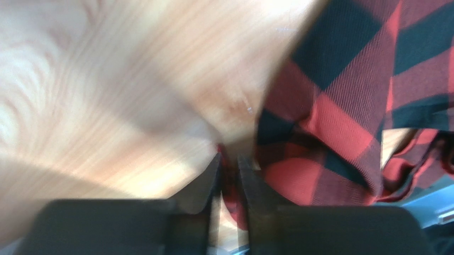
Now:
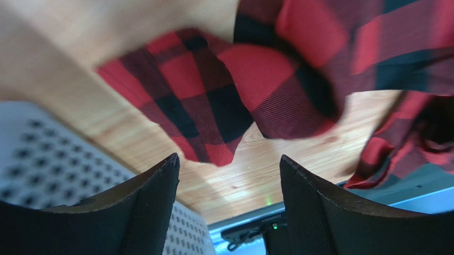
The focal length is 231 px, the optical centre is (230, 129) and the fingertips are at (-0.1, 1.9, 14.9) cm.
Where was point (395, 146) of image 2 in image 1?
[416, 164]
